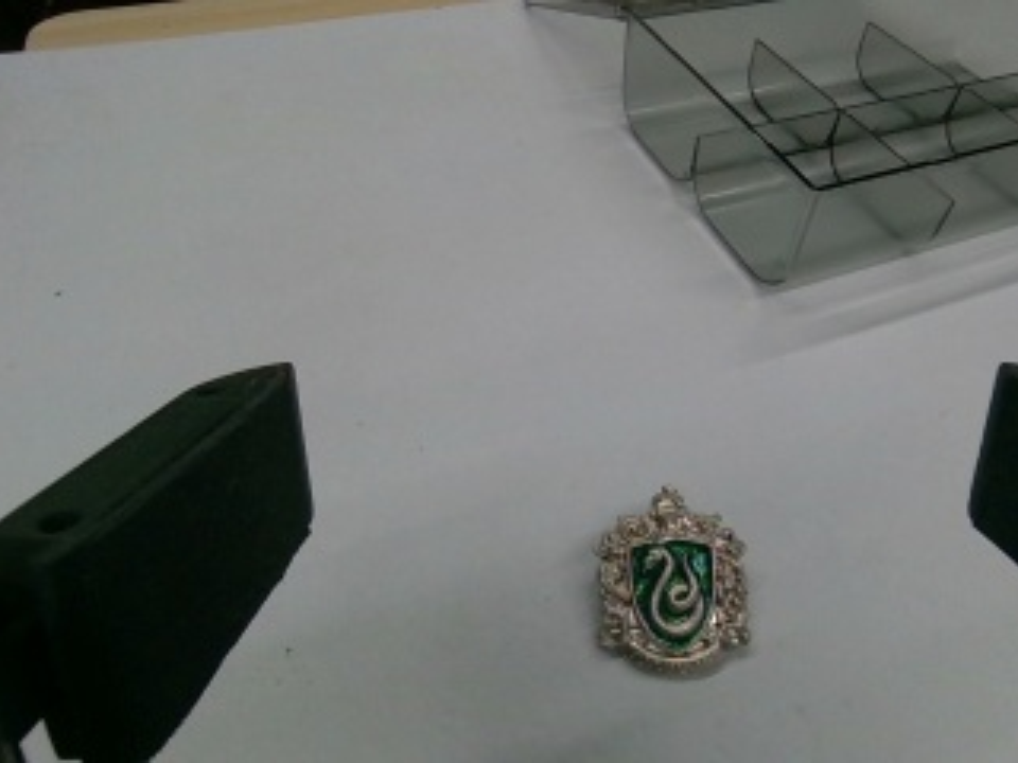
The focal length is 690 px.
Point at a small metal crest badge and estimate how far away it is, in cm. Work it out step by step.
Location: (672, 573)
Opposite edges: (668, 487), (675, 672)
Apparent size = √((675 − 668)² + (672 − 487)²) = 185 px
Real size ≈ 4.0 cm
Distance = focal length × real size ÷ apparent size = 690 × 4.0 ÷ 185 = 14.9 cm
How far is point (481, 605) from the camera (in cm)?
15.7
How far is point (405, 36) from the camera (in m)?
0.333
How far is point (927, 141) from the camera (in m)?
0.280
